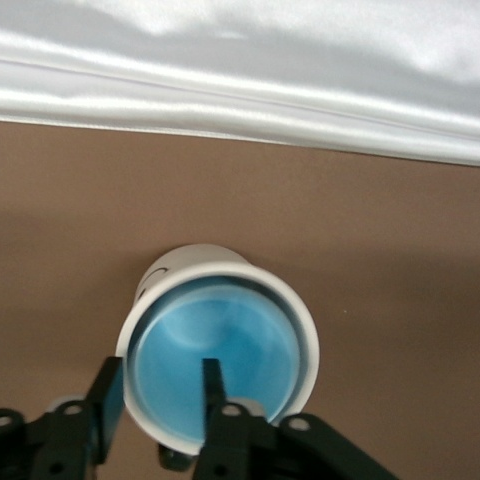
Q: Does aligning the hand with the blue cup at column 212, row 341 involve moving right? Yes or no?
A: Yes
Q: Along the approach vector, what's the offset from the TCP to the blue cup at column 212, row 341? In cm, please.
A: 3
